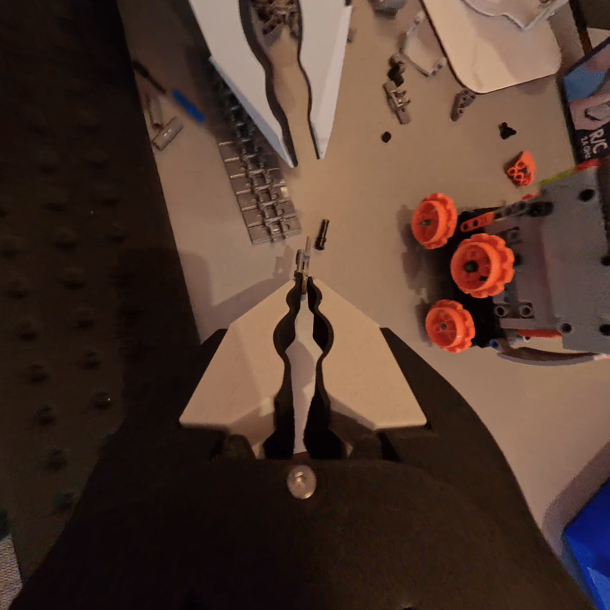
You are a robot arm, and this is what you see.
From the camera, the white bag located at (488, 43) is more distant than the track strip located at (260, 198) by 81mm.
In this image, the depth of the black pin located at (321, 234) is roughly 191mm.
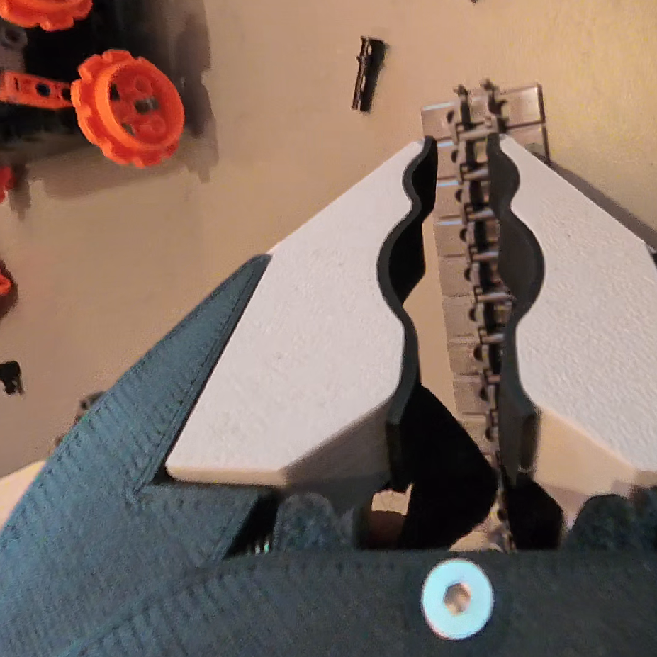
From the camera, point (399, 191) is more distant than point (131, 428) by 29mm.
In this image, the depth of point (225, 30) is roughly 209mm.
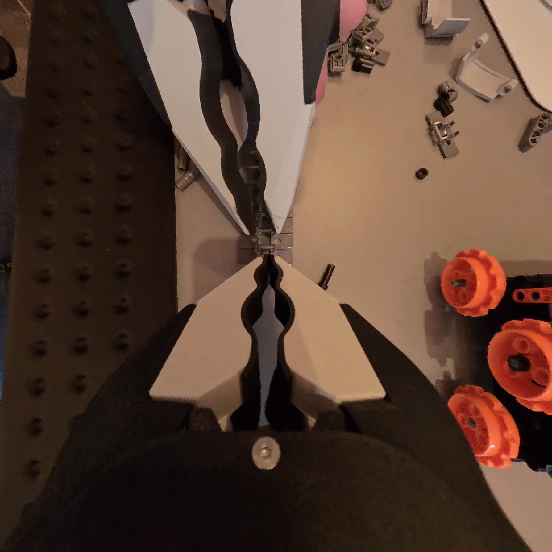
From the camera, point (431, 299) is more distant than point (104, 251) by 23mm.
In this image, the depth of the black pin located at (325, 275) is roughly 170mm.
